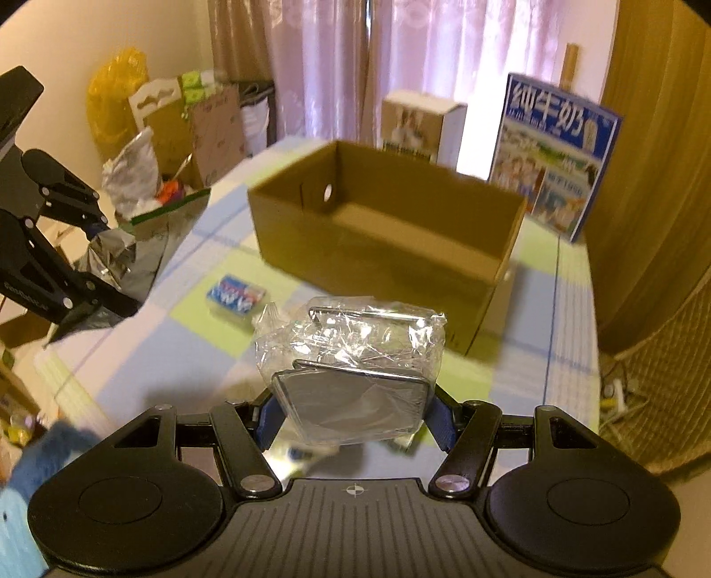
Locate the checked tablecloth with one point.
(551, 329)
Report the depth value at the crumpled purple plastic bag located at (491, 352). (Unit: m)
no crumpled purple plastic bag in view
